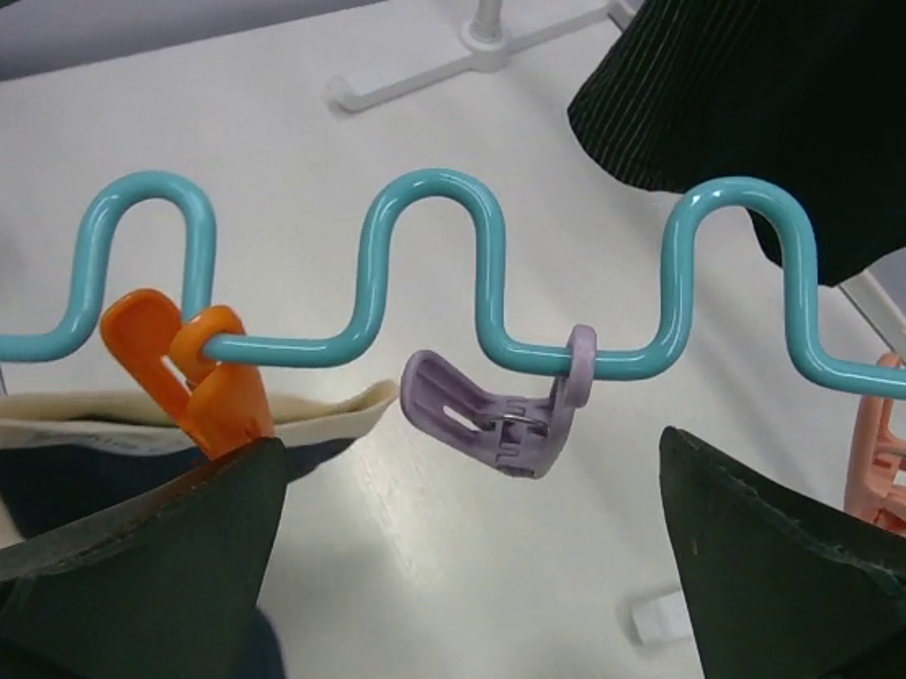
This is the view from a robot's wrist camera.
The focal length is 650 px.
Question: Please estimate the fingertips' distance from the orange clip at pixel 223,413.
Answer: approx. 5.5 cm

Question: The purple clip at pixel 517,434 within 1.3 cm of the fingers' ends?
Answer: no

